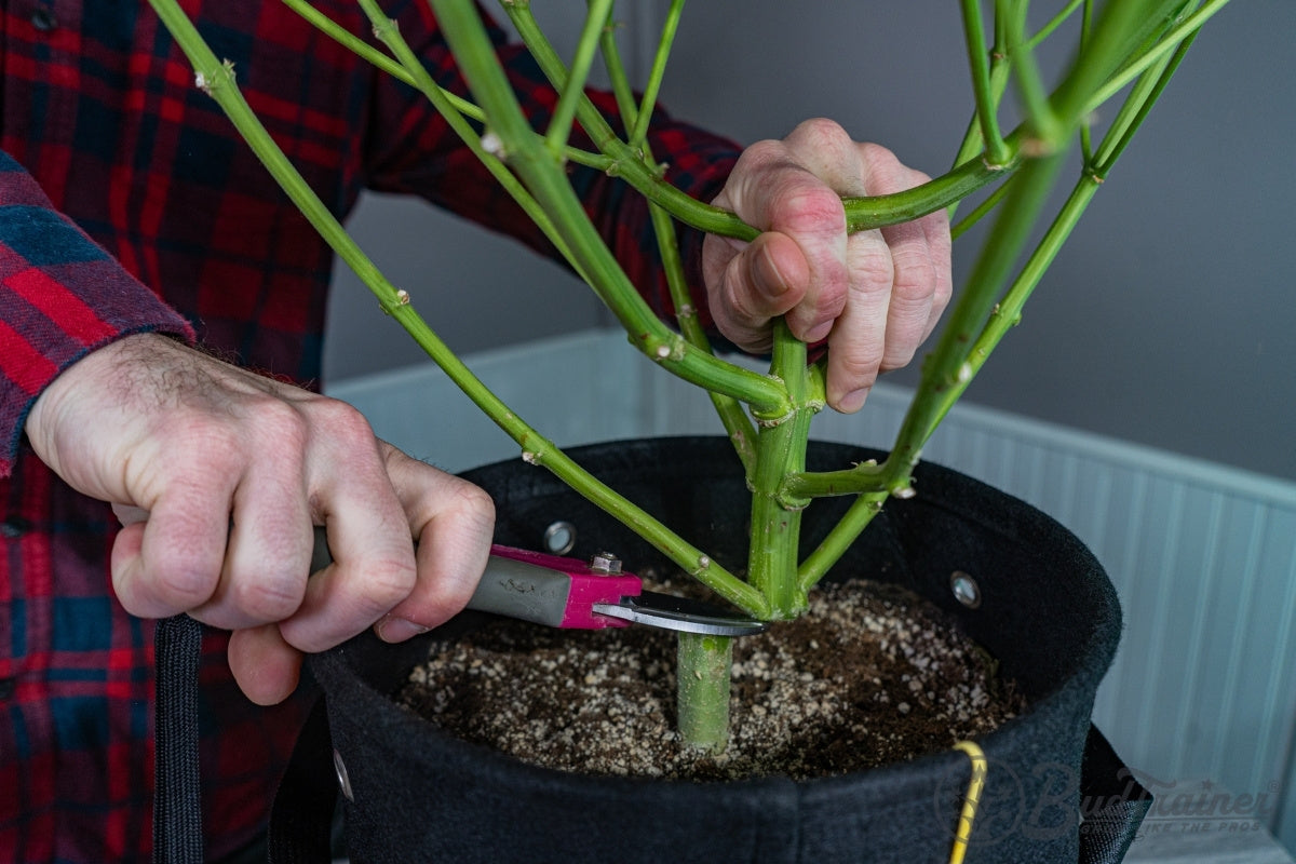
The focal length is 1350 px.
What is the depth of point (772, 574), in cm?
41.0
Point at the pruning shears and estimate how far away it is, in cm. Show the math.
Position in the image: (579, 595)
Edges: (315, 548), (766, 625)
Apparent span = sqrt((766 - 315)^2 + (625 - 548)^2) = 458 px
Actual span: about 13.5 cm
Depth = focal length * actual span / apparent span = 1350 * 13.5 / 458 = 39.8 cm
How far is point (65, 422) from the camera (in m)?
0.345
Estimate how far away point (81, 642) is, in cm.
52.6
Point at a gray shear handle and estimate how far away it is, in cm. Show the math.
Position in the image: (500, 586)
Edges: (313, 551), (565, 599)
Apparent span = sqrt((565 - 313)^2 + (599 - 551)^2) = 257 px
Actual span: about 7.5 cm
Depth = focal length * actual span / apparent span = 1350 * 7.5 / 257 = 39.4 cm
